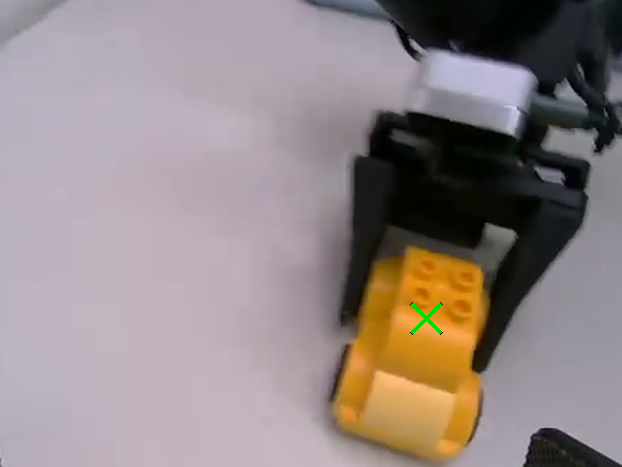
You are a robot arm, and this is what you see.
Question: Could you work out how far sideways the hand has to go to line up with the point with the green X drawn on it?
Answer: right by 6.6 centimeters

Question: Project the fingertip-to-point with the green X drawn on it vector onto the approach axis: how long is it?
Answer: 11.7 centimeters

